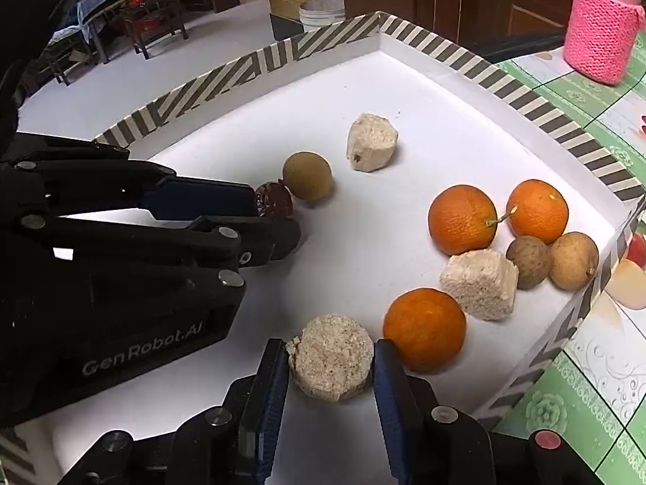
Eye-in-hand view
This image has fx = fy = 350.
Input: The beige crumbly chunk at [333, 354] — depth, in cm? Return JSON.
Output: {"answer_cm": 11.3}
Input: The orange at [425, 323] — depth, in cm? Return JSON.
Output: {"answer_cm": 11.6}
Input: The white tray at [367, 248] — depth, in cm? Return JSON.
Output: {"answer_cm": 15.8}
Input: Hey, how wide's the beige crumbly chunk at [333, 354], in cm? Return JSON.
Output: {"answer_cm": 2.9}
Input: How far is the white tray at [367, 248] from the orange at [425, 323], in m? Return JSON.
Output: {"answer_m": 0.052}
